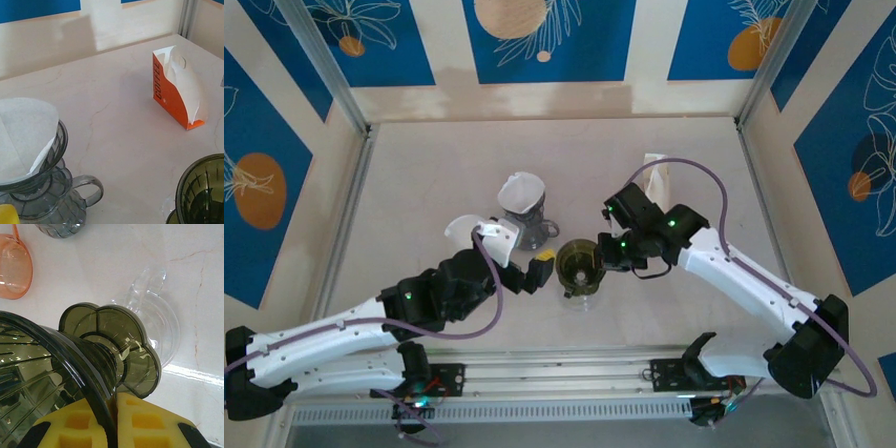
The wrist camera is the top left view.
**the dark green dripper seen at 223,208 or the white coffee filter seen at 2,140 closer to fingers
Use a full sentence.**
Looking at the dark green dripper seen at 223,208 and the white coffee filter seen at 2,140, the one closer to the robot's fingers is the dark green dripper.

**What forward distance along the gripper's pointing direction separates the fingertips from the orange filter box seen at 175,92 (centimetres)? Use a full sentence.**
Depth-wise, along the approach, the orange filter box seen at 175,92 lies in front of the fingers by 39.6 cm.

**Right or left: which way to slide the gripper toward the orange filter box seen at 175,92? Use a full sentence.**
From the hand's current position, the orange filter box seen at 175,92 is to the right.

